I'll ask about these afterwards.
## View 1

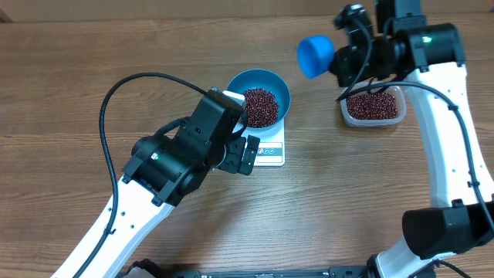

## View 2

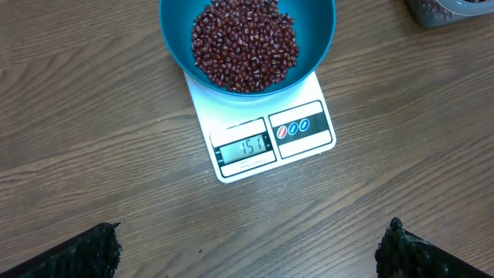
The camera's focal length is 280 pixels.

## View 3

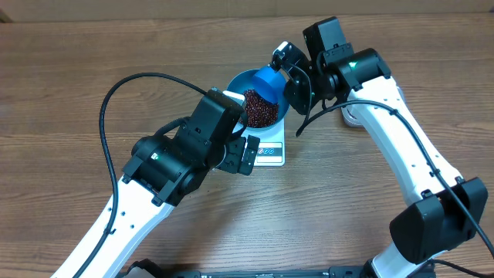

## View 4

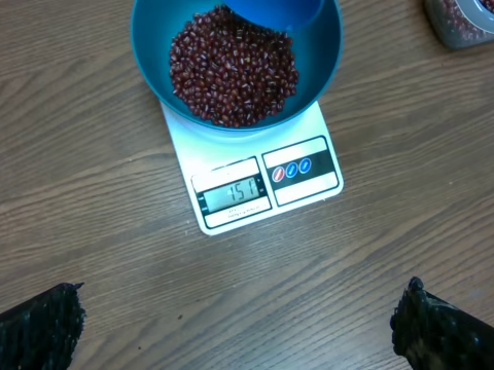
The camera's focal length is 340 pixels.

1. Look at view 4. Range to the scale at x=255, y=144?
About 0.336 meters.
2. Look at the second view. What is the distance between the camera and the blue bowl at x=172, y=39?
About 0.277 meters.
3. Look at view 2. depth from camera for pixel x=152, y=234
About 0.335 meters.
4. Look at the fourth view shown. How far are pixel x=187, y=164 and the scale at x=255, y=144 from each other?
About 0.069 meters.
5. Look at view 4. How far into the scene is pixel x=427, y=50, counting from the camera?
About 0.385 meters.
